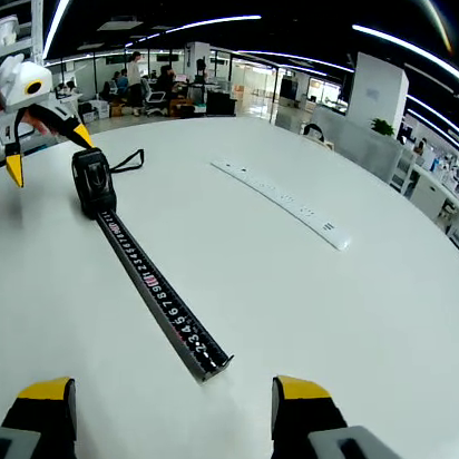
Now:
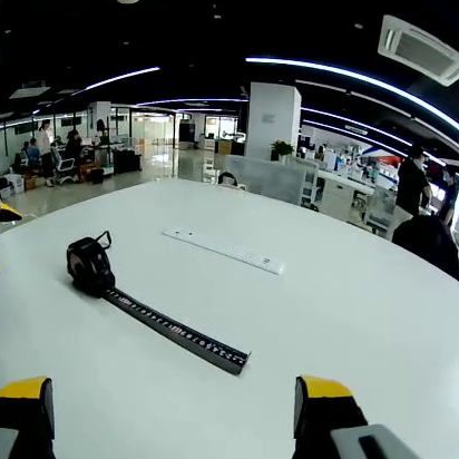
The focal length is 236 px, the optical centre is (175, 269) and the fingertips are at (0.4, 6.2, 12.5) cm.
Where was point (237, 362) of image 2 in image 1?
[207, 363]
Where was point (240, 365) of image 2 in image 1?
[208, 370]
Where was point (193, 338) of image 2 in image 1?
[165, 300]
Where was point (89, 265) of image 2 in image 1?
[83, 178]
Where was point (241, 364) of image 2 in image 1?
[213, 368]
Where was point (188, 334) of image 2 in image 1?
[162, 293]
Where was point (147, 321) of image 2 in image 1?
[124, 259]
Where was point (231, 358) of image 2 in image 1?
[202, 352]
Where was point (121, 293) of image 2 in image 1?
[116, 219]
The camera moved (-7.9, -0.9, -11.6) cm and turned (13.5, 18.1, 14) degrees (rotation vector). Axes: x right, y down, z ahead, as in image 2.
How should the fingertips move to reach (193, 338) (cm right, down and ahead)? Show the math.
Match in image 1: (165, 300)
Lens distortion: small
Corrected for the turn = (165, 300) rotated by (-13.5, -18.1, -14) degrees = (100, 375)
Disparity in x = 100 - 193 = -93 px
Pixels from centre = 100 - 175 = -75 px
Depth = (focal length * move right - pixels from centre * move ahead) / disparity = (236 * (-7.9) - (-75) * (-11.6)) / (-93) = (-1864.4 - 870) / (-93) = -2734.4 / (-93) = 29.4 cm
Right of the camera: about 2.3 cm
Down from the camera: about 8.8 cm
Offset = (right, down, depth) - fingertips = (2.3, 8.8, 29.4) - (0.4, 6.2, 12.5) = (1.9, 2.6, 16.9) cm
Is that point where the fingertips would close? no
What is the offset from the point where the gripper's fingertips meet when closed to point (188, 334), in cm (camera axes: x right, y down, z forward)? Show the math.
Match in image 1: (162, 293)
Lens distortion: small
Corrected for the turn = (162, 293) rotated by (-13.5, -18.1, -14) degrees = (95, 368)
Disparity in x = 95 - 188 = -93 px
Pixels from centre = 95 - 175 = -80 px
Depth = (focal length * move right - pixels from centre * move ahead) / disparity = (236 * (-7.9) - (-80) * (-11.6)) / (-93) = (-1864.4 - 928) / (-93) = -2792.4 / (-93) = 30.0 cm
Right of the camera: about 1.7 cm
Down from the camera: about 8.6 cm
Offset = (right, down, depth) - fingertips = (1.7, 8.6, 30.0) - (0.4, 6.2, 12.5) = (1.3, 2.4, 17.5) cm
Is that point where the fingertips would close? no
